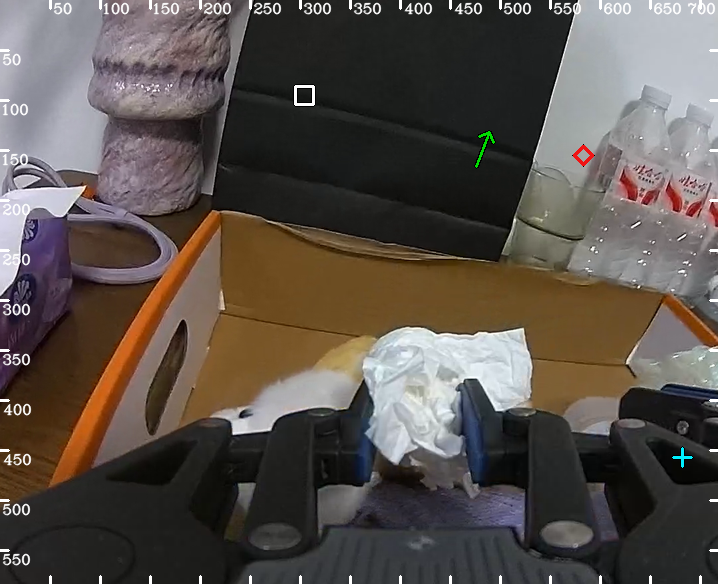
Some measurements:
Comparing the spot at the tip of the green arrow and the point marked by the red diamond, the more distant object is the point marked by the red diamond.
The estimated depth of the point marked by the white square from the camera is 14.8in.
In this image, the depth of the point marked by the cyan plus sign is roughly 3.0in.
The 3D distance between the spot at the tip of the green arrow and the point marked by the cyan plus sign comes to 13.4in.
